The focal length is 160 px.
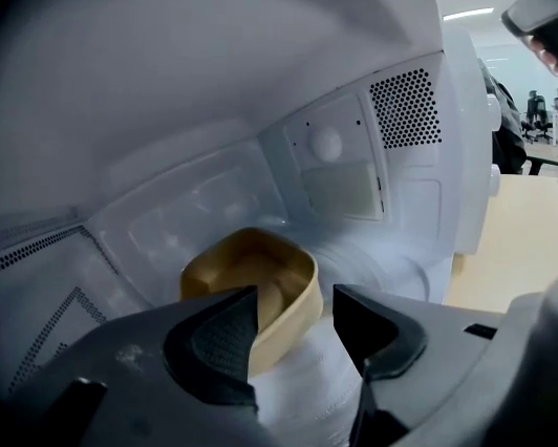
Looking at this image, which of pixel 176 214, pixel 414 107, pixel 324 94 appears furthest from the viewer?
pixel 176 214

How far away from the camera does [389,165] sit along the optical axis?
0.364 ft

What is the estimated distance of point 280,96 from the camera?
14.1cm

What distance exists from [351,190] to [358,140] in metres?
0.054

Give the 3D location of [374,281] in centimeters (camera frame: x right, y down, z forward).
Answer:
(8.4, 5.4, 12.3)

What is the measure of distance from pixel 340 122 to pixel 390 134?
0.156 ft

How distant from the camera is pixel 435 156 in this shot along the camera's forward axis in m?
0.079

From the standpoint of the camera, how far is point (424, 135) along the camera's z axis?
77 mm

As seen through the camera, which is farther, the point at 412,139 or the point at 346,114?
the point at 346,114

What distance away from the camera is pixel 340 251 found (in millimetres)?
168

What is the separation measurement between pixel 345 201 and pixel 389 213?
50mm

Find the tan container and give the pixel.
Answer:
(256, 277)

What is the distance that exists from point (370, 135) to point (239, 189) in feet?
0.636

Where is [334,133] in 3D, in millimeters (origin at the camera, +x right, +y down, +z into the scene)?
(53, -88, 134)

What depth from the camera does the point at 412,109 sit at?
7.3 cm

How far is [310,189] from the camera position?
202mm

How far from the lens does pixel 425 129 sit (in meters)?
0.074

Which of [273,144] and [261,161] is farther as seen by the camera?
[261,161]
